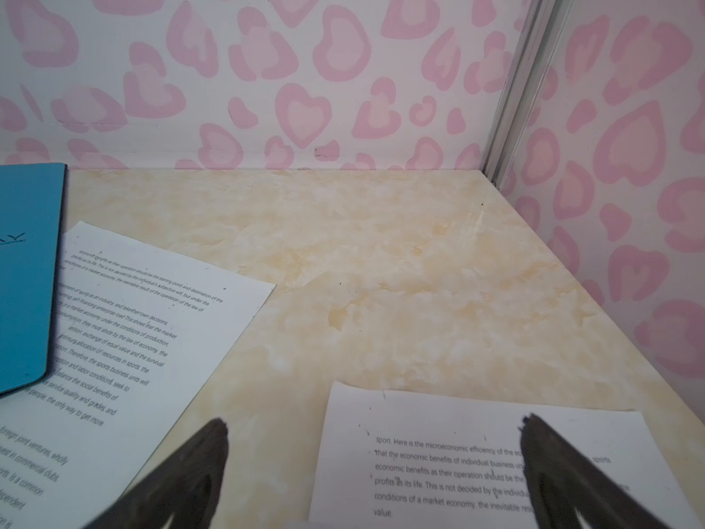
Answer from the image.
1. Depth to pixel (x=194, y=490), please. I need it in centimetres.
8.0
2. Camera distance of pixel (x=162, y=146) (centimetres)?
40.9
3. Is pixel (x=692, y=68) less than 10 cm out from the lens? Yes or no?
No.
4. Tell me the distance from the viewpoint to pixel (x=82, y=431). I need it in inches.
6.9
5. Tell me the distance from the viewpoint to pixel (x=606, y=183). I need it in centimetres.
30.2
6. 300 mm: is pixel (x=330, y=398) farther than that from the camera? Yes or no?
No.
